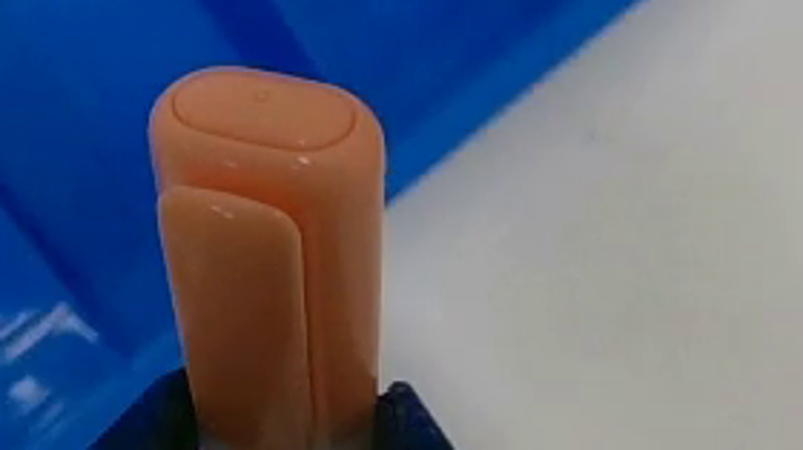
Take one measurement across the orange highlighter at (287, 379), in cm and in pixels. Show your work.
Actual size ~ 2.2 cm
Edges: (190, 379), (374, 379)
Size in the image = 374 - 190 = 184 px
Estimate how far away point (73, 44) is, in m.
0.313
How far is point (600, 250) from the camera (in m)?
0.392
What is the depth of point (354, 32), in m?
0.341
